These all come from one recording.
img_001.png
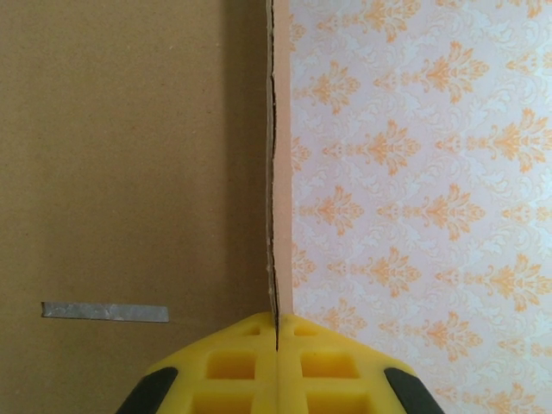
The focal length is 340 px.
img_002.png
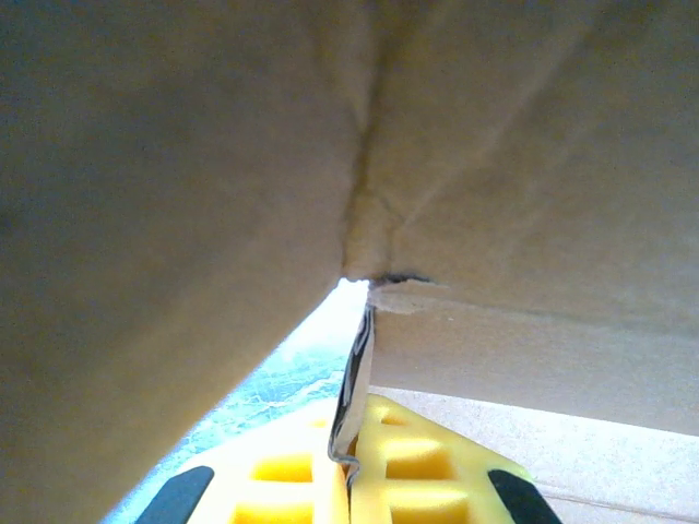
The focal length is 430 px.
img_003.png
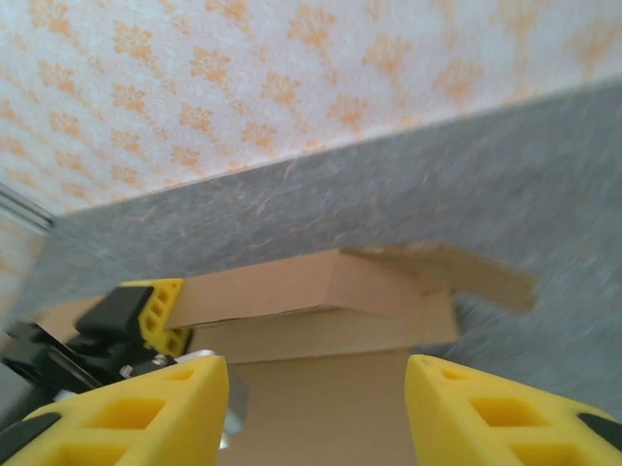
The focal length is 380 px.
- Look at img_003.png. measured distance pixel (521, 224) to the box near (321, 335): 22.9cm
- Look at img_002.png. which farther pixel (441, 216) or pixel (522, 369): pixel (522, 369)
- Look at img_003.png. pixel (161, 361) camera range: 18.4cm
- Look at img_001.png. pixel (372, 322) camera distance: 41.1cm
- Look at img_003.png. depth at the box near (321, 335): 39.2cm
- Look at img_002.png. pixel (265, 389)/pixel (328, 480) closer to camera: pixel (328, 480)
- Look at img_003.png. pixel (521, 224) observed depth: 37.4cm
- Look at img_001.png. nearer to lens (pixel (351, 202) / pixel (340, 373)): pixel (340, 373)
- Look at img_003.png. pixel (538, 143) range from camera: 41.4cm
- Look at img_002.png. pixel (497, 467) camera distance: 6.4cm
